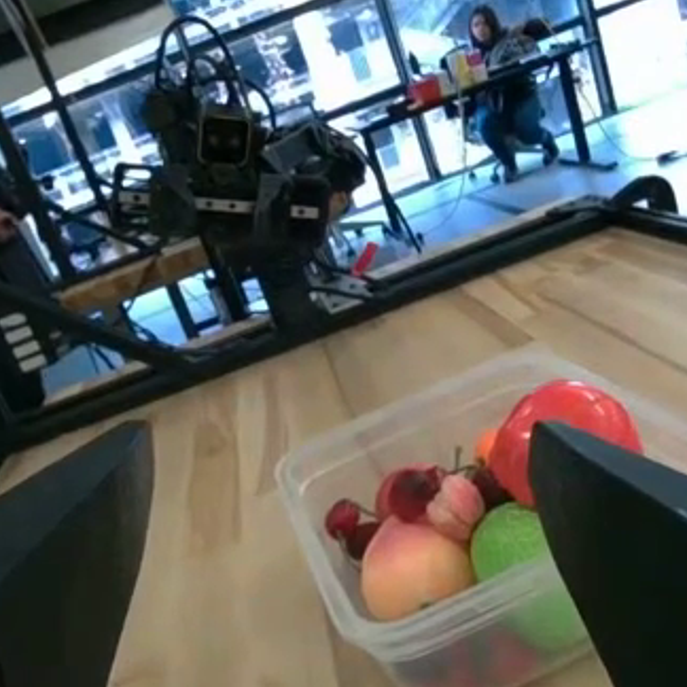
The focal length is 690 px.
Q: how far are the fingertips from the produce @ [414, 567]?
My estimate: 22 cm.

Robot, how far are your fingertips from the red toy apple @ [569, 401]?
That's about 22 cm.

how far do the fingers have to go forward to get to the red fruit @ [344, 516]
22 cm forward.

In the hand cam, gripper up or down to aim squarely at the red fruit @ [344, 516]?
Move down in the image.

